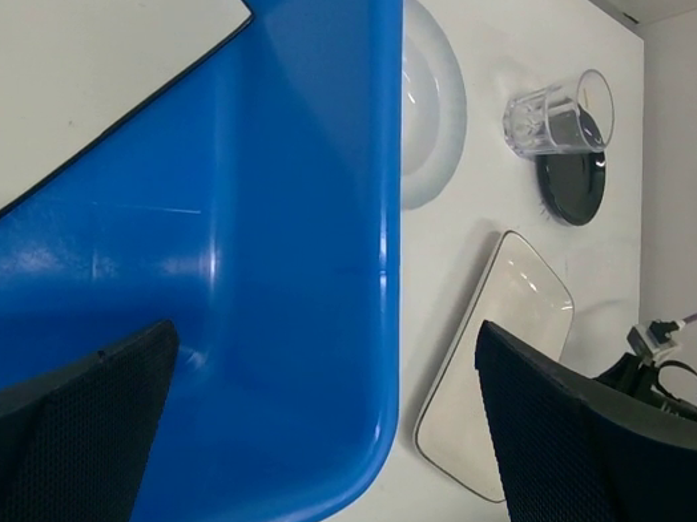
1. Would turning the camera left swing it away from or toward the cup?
away from
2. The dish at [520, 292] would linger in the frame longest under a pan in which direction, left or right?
right
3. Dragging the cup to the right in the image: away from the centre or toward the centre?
away from the centre
